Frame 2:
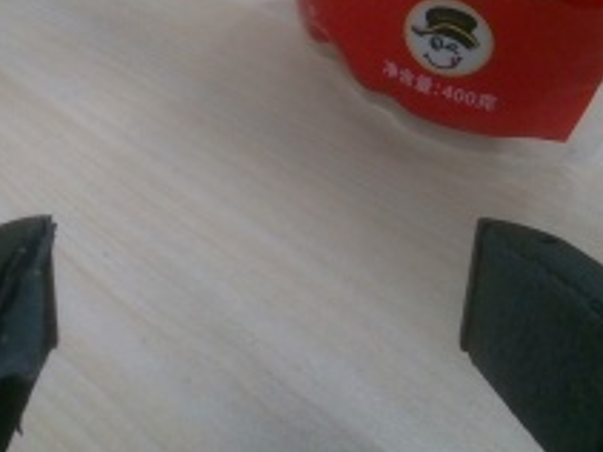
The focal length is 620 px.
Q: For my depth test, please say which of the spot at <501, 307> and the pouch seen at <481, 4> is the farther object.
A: The pouch seen at <481, 4>
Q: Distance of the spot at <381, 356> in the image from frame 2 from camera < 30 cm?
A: Yes
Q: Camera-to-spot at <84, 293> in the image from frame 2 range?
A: 15.5 cm
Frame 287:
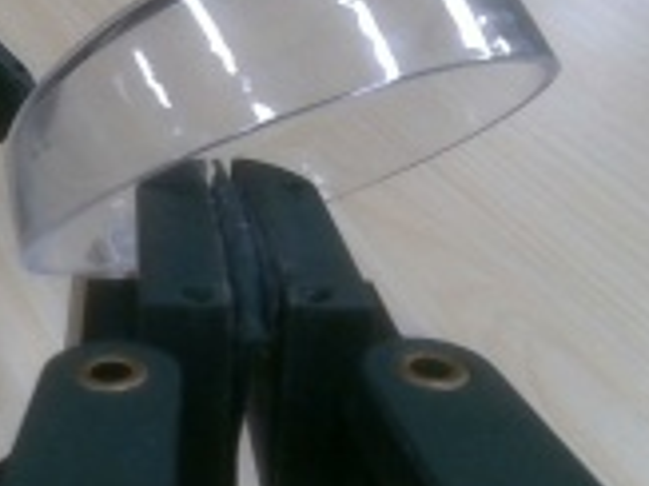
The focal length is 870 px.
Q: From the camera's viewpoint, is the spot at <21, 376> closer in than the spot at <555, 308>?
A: Yes
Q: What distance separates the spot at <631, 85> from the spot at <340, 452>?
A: 42.9 cm
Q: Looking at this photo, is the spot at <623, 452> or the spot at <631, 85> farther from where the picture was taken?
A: The spot at <631, 85>
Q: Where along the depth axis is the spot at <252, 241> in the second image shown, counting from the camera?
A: 9.3 cm
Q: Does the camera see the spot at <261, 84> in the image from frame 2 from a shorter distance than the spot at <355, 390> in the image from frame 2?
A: No
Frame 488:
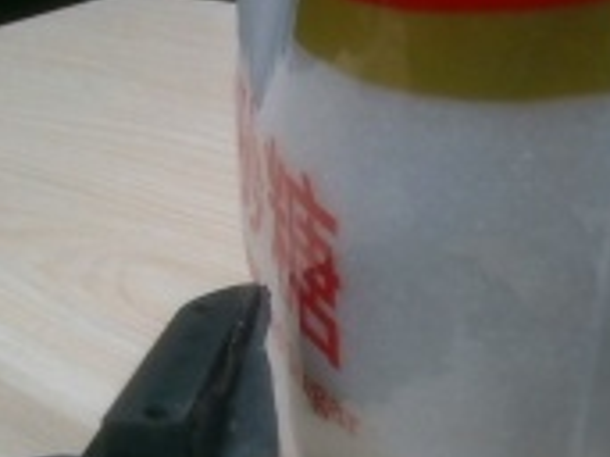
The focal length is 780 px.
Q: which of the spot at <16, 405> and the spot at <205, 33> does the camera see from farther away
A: The spot at <205, 33>
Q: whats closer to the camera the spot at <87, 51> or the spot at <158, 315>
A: The spot at <158, 315>
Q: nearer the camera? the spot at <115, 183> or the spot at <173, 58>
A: The spot at <115, 183>
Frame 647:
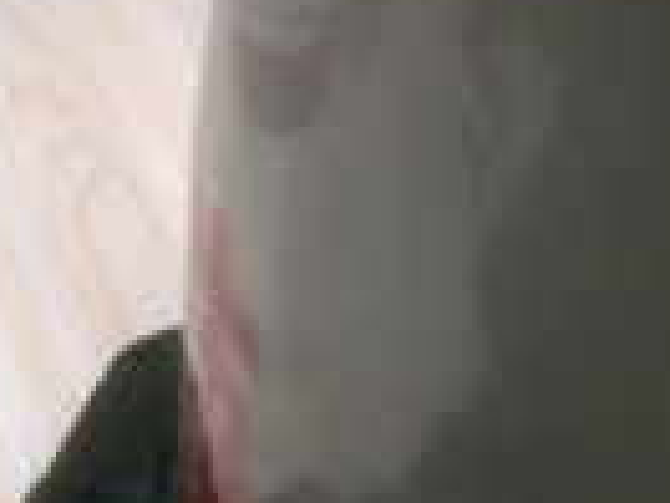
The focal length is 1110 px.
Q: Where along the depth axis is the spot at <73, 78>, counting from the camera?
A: 32.3 cm
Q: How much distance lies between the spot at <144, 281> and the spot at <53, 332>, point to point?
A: 3.7 cm
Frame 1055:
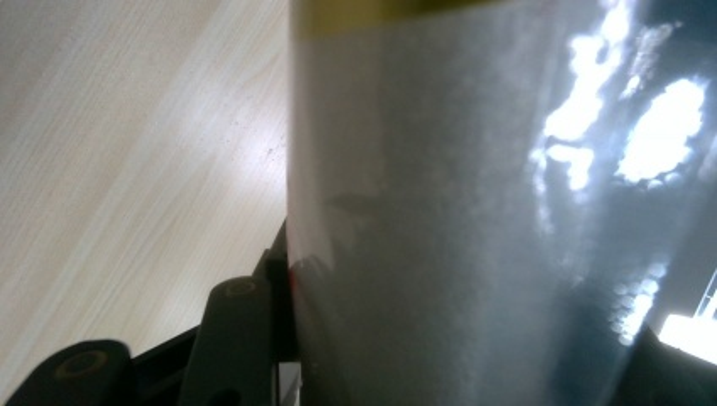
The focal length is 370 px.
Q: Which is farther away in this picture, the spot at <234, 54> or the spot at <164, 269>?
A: The spot at <164, 269>
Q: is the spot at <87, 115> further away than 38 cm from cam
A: No
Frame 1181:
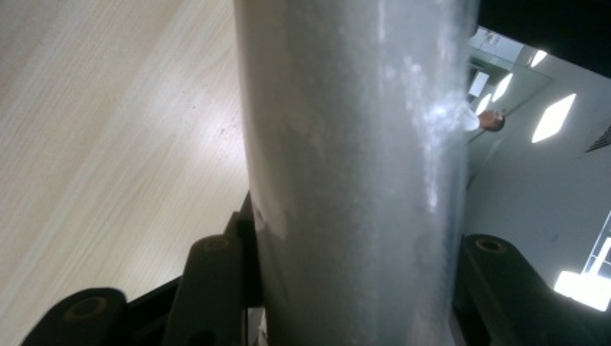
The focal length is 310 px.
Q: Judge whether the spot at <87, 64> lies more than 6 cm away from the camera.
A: Yes
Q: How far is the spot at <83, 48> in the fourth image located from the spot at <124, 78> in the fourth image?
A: 1.5 cm
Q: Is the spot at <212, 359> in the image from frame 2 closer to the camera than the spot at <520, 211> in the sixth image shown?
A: Yes
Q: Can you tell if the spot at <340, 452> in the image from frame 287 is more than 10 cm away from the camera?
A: No
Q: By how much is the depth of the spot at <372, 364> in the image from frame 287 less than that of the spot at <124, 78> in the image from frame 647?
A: 26.6 cm
